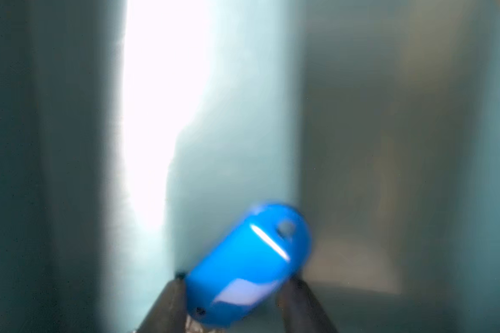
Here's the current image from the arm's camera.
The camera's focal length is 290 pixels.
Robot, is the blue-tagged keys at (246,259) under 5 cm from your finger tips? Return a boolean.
true

